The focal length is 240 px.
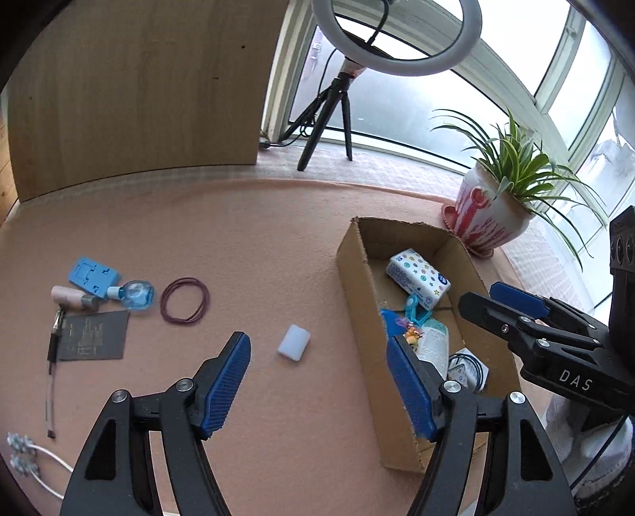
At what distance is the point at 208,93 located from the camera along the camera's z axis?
0.269 metres

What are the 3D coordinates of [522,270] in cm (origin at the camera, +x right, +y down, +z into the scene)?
(52.6, -0.2, 47.1)

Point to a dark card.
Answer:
(95,335)

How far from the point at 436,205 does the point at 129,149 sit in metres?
0.607

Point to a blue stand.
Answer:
(93, 276)

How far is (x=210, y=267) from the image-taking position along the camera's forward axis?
24.7 cm

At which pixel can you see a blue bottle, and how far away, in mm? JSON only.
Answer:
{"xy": [137, 294], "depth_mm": 189}

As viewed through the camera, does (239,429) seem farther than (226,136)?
No

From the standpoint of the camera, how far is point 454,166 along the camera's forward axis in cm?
69.4

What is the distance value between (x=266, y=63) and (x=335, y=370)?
422 millimetres

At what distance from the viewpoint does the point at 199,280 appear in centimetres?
23.3

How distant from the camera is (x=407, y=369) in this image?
3.31 inches

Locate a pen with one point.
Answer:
(52, 377)

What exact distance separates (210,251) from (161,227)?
0.266 feet

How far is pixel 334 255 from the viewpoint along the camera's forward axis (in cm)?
30.7

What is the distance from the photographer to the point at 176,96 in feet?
0.820

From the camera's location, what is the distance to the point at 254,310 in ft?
0.767

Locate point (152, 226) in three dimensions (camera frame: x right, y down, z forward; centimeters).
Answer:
(-21.2, -5.7, 25.4)

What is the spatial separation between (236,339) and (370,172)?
0.472m

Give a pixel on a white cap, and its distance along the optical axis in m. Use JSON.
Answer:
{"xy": [294, 343], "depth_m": 0.215}

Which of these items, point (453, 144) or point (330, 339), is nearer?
point (330, 339)

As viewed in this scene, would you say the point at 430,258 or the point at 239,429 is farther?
the point at 430,258

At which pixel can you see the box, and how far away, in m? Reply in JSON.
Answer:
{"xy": [357, 286], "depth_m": 0.236}
